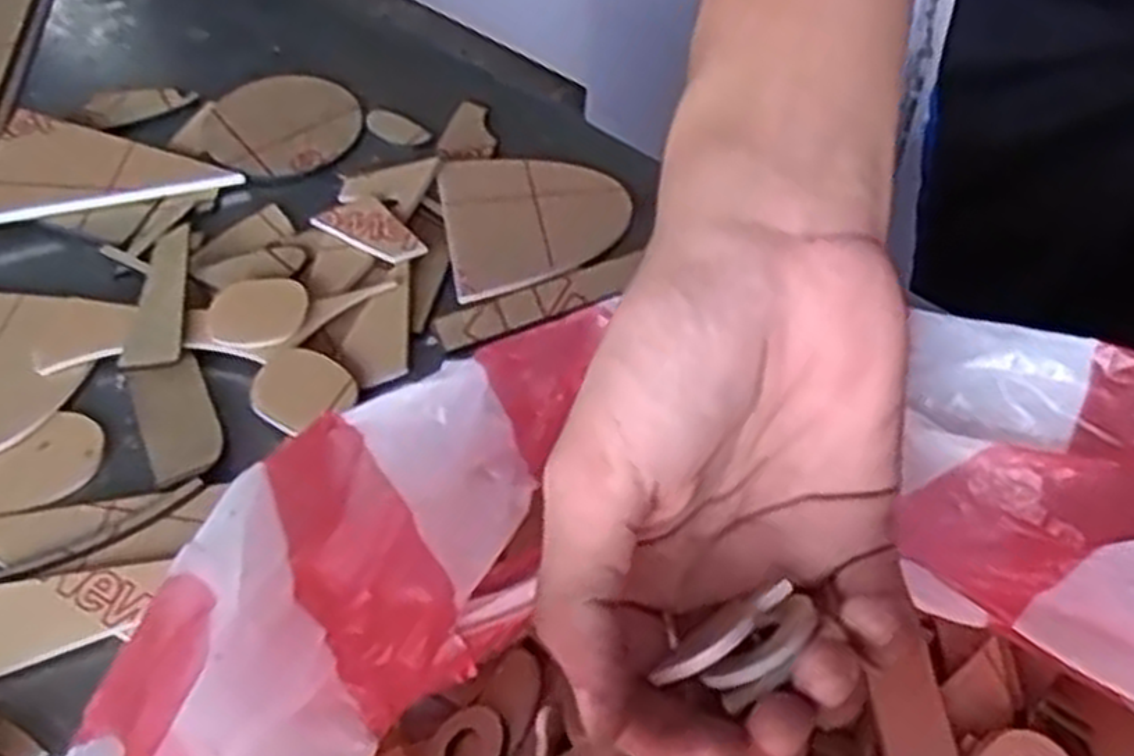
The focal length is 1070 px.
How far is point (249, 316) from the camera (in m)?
0.404
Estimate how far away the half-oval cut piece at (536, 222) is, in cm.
43.4
